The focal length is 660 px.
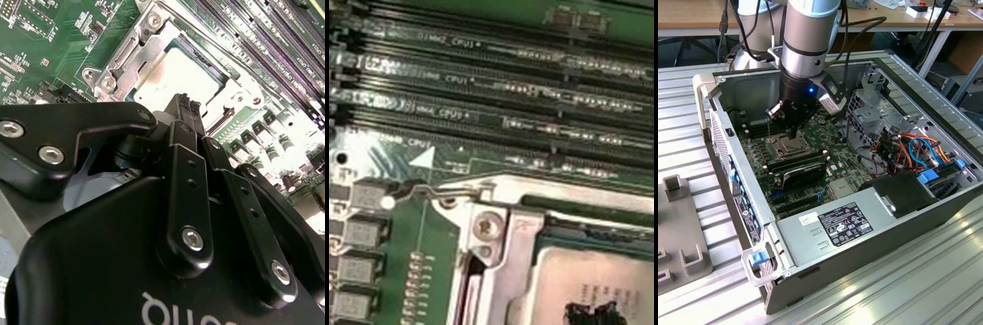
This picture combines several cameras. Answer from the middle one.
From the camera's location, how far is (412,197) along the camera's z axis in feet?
0.643

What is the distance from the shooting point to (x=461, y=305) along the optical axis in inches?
7.53

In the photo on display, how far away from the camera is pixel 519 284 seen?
0.187 metres

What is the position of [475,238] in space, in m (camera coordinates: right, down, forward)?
(-0.004, 0.021, 0.190)

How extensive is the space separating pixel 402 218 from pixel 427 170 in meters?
0.016

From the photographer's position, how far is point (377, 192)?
0.619 ft

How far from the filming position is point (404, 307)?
0.199m

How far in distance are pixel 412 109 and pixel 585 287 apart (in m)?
0.071

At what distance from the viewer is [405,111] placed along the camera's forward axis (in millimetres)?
193

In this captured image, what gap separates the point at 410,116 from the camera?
0.193 m

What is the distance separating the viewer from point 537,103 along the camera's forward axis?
189 mm

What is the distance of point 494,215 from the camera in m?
0.186

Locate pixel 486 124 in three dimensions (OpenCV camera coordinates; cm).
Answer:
(-0.1, -1.1, 19.1)

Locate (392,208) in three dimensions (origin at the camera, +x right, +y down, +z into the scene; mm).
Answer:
(-28, 13, 195)
